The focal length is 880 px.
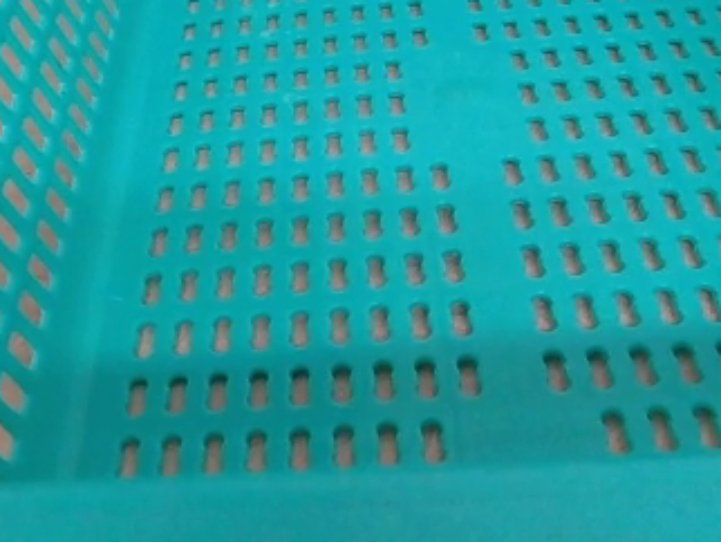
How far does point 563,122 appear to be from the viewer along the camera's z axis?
24.3 centimetres

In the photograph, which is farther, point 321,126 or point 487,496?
point 321,126

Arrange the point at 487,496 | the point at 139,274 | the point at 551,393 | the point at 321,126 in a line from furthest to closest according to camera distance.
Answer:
the point at 321,126 → the point at 139,274 → the point at 551,393 → the point at 487,496

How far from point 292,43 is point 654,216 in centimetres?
12.3

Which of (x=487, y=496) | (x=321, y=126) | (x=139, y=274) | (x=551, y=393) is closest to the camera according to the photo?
(x=487, y=496)

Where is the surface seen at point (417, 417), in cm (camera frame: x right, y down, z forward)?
(1.2, 3.1, 18.5)

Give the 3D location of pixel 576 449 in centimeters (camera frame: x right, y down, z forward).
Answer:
(4.3, 3.6, 17.9)

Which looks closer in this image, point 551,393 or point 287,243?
point 551,393

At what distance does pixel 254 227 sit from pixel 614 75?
0.11 meters

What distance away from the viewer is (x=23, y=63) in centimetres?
20.7

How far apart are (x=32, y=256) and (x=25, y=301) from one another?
0.01 meters

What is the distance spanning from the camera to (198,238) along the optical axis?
0.23 m

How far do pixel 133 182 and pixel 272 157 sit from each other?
3.9 cm

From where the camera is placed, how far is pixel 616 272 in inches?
8.15

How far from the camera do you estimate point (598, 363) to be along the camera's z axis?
19.4 centimetres

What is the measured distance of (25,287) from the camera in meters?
0.19

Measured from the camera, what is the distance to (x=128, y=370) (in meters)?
0.20

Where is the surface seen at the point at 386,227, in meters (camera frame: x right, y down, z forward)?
(0.006, -0.011, 0.220)

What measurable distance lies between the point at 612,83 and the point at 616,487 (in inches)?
8.05

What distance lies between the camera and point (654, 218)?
217 mm

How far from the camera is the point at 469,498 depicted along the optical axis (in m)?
0.07

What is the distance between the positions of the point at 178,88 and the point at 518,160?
10.6 centimetres

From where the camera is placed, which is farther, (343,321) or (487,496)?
(343,321)
